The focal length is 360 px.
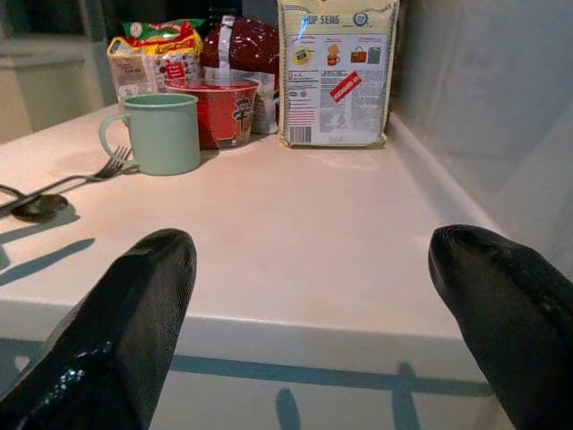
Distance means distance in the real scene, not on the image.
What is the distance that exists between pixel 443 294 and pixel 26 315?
246mm

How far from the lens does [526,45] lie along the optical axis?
214mm

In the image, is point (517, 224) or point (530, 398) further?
point (517, 224)

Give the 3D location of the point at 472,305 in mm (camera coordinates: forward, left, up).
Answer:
(83, -43, -22)

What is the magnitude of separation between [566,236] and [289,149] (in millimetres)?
378

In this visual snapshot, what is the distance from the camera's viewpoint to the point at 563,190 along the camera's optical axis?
0.18m

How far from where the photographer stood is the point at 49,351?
5.7cm

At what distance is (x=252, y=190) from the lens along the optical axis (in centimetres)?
38.8

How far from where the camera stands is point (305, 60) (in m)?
0.47

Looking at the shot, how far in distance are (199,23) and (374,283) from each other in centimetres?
60.2

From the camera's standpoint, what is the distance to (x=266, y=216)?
334mm

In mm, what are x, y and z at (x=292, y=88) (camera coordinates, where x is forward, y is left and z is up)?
(484, -8, 163)

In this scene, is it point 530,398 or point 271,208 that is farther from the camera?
point 271,208

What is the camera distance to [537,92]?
0.671ft

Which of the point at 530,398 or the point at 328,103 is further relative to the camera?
the point at 328,103

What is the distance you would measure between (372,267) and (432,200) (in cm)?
12.6

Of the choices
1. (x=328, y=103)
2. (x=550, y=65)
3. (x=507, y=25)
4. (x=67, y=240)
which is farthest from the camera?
(x=328, y=103)

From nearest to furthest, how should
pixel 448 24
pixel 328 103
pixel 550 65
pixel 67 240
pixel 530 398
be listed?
pixel 530 398 → pixel 550 65 → pixel 67 240 → pixel 448 24 → pixel 328 103

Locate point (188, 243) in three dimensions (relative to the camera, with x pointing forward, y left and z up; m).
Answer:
(0.098, 0.027, -0.009)

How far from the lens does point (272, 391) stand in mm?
252

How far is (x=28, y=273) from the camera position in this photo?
0.815 feet

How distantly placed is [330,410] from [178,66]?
0.53 metres

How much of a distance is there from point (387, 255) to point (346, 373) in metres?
0.09
